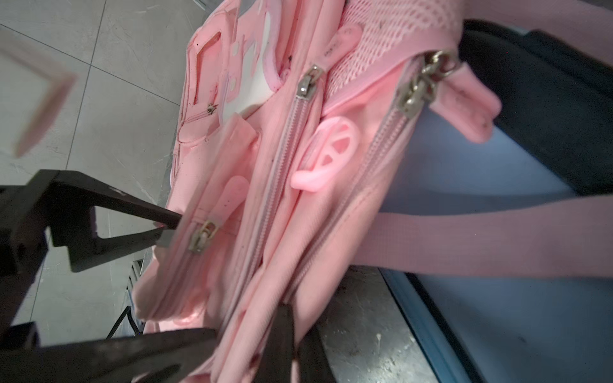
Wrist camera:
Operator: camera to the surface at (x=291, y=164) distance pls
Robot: about 10.0cm
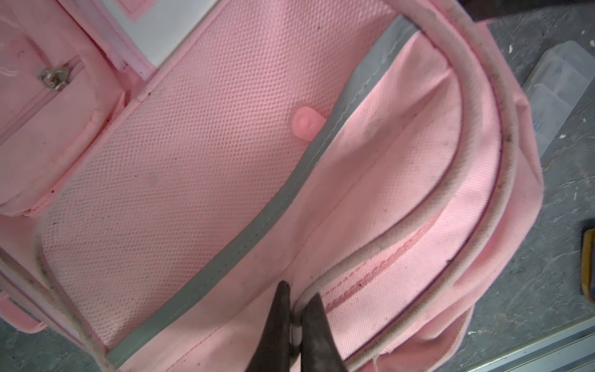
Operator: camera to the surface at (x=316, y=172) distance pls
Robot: about 9.3cm
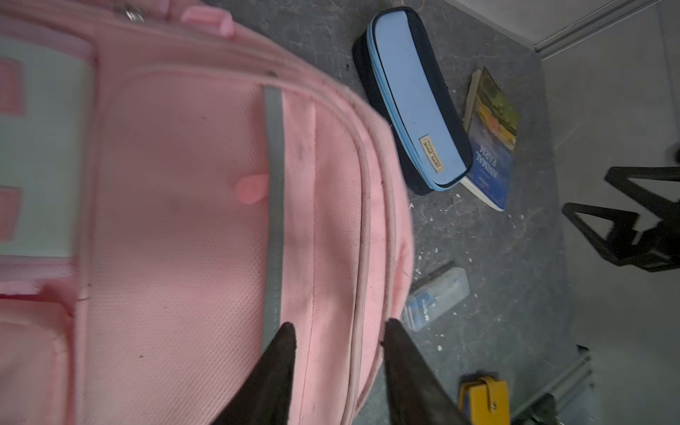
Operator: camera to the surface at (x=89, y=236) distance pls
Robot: about 12.8cm
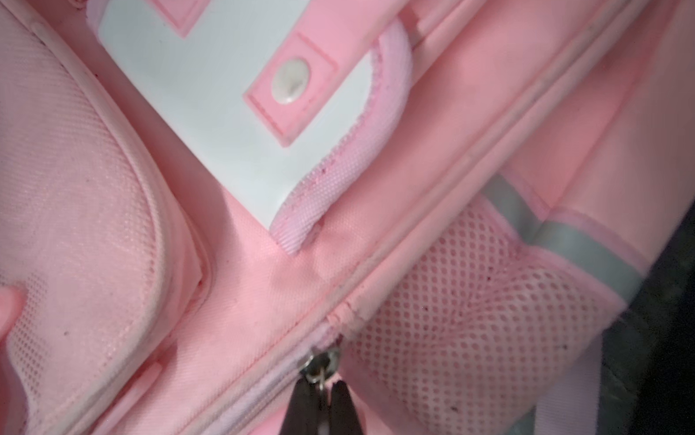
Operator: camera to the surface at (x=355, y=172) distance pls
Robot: about 8.2cm
